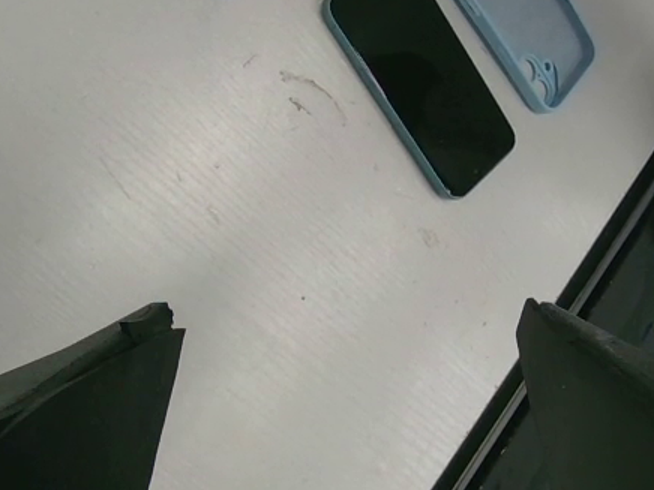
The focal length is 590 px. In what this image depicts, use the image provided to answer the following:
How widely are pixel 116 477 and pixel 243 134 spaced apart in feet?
0.799

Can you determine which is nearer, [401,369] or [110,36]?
[110,36]

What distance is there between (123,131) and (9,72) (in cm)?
5.6

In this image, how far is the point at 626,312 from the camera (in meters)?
0.465

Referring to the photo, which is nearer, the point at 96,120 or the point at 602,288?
the point at 96,120

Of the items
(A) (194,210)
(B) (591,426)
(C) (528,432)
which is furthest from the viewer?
(C) (528,432)

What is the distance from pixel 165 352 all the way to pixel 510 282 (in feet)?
1.053

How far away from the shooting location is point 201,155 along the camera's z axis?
0.321m

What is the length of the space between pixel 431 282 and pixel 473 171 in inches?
3.10

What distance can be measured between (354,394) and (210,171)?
0.523 feet

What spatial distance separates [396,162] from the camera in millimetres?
372

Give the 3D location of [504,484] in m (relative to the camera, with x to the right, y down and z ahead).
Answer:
(0.128, 0.173, 0.416)

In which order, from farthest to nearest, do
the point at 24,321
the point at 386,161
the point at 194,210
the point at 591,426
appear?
1. the point at 386,161
2. the point at 194,210
3. the point at 24,321
4. the point at 591,426

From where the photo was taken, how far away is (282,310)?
342 millimetres

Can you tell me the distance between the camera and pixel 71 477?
0.309 feet

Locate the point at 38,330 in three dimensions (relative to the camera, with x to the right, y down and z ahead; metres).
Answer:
(-0.139, 0.041, 0.288)

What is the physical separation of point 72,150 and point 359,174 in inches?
6.31

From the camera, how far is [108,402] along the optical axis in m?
0.108

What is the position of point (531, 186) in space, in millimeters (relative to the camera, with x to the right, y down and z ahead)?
(148, -42, 419)

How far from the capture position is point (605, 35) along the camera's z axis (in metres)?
0.445

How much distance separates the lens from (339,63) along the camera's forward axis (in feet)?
1.165

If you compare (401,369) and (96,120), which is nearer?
(96,120)

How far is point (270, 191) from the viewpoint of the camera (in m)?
0.338
